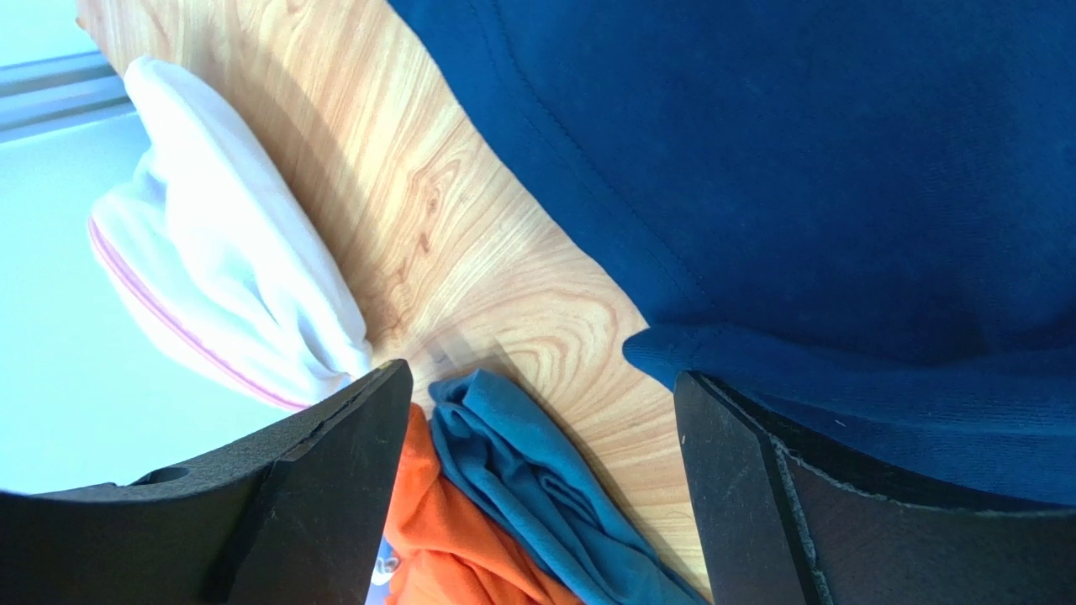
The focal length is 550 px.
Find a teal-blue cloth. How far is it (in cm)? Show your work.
Location: (514, 463)
Opposite edges: (519, 542), (590, 471)
Size in pixels = √((590 - 519)² + (542 - 471)²) = 100 px
Actual size ≈ 4.1 cm
Depth = focal length · actual size / size in pixels = 550 · 4.1 / 100 = 22.6 cm
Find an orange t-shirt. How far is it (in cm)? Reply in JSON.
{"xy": [468, 565], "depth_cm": 21.8}
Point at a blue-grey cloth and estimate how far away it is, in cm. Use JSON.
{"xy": [797, 156], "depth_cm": 11.4}
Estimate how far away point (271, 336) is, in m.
0.27
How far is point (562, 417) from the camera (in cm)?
22.6
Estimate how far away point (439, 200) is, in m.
0.21
